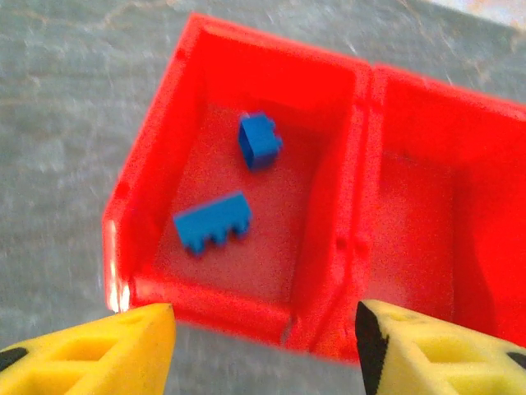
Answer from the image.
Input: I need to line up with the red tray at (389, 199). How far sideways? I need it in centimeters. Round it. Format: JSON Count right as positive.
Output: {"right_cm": 10}
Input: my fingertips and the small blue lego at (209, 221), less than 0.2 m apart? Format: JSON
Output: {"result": true}
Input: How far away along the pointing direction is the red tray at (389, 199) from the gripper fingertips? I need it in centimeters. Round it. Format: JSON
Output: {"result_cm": 17}
